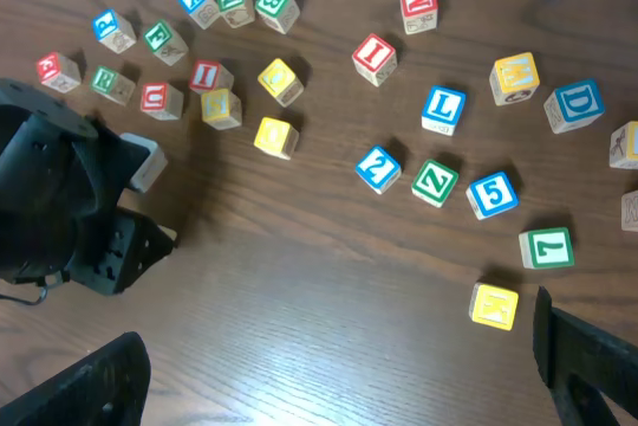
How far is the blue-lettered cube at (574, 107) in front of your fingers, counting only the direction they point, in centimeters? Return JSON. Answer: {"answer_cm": 24.2}
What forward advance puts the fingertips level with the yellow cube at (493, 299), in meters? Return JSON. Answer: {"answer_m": 0.177}
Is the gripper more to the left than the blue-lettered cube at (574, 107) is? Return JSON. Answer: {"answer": true}
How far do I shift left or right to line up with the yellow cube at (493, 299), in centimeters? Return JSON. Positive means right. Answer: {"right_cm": 13.1}
